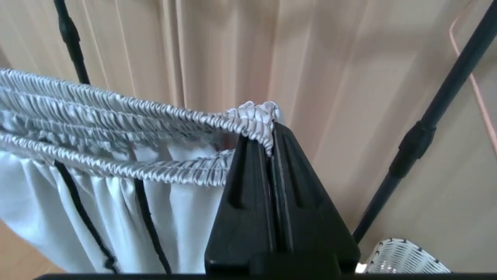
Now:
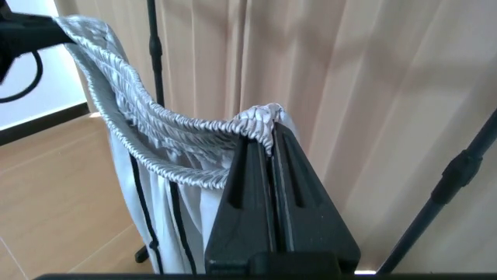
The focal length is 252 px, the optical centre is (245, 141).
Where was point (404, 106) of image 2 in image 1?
[354, 76]
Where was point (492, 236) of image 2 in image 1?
[437, 192]
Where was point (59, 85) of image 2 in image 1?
out of view
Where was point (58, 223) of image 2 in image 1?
out of view
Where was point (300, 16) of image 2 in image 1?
out of view
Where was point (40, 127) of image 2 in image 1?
out of view
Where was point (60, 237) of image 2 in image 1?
out of view
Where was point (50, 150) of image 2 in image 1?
out of view
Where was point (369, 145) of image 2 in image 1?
[323, 119]
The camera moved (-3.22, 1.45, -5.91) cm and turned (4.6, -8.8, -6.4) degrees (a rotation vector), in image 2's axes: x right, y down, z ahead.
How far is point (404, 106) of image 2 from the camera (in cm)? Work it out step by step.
Match in image 1: (354, 76)
Lens distortion: small
With the camera's turn undone = (354, 76) rotated by (-4.6, 8.8, 6.4) degrees = (407, 108)
Disparity in x = 407 - 404 = 3 px, too small to triangulate
Depth ~ 64.0 cm
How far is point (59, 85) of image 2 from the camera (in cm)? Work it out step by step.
Match in image 1: out of view, so can't triangulate
Depth ~ 164.1 cm
